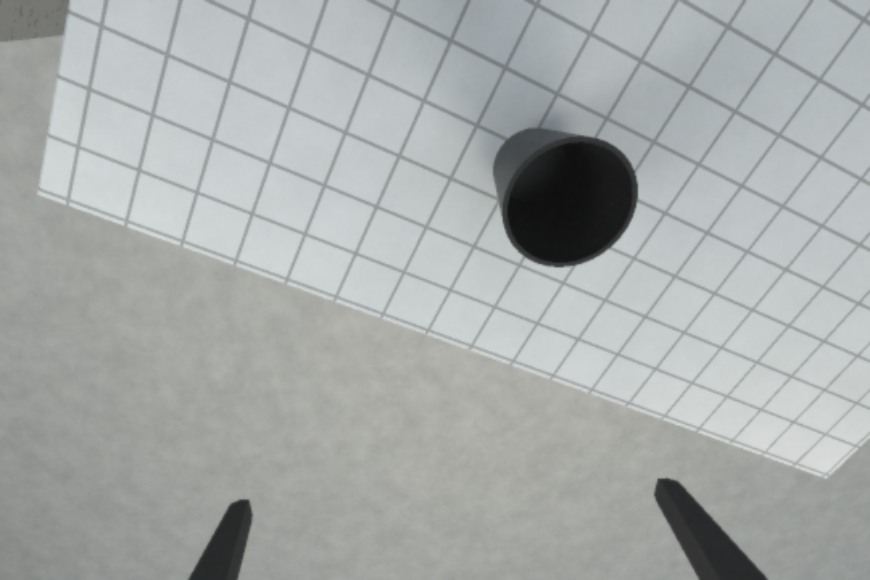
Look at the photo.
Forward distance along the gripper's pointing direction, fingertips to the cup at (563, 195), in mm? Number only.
281
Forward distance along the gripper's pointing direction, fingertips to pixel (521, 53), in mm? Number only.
294
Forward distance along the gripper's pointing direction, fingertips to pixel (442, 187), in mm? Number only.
294
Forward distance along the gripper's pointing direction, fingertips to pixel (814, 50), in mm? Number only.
299
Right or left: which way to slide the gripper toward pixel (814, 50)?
right
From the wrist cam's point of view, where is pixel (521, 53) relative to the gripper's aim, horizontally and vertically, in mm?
right 74 and up 63
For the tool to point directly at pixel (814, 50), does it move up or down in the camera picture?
up
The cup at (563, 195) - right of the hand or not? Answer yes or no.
Yes.
